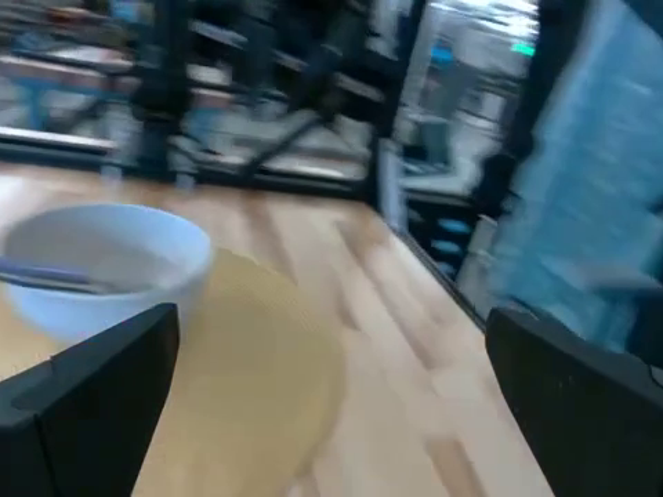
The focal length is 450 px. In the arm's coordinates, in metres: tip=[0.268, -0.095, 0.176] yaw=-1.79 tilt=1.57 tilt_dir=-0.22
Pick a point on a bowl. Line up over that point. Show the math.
Bowl: pixel (105, 262)
Spot straight below the gripper: below the image
Gap right in the image ≈ -0.172 m
Gap up in the image ≈ 0.290 m
Image right, in the arm's axes = (cos(yaw), sin(yaw)) = (cos(-1.79), sin(-1.79)) = (-0.217, -0.976)
Image up, in the arm's axes = (-sin(yaw), cos(yaw)) = (0.976, -0.217)
Move = gap right × image right + gap up × image up = -0.172 × (-0.217, -0.976) + 0.290 × (0.976, -0.217) = (0.320, 0.105) m
New position = tip + move = (0.268, -0.095) + (0.320, 0.105) = (0.588, 0.010) m
Length of the move = √(0.320² + 0.105²) = 0.337 m
Lined up before moving (within 0.02 m)? 0.337 ≥ 0.02, so no
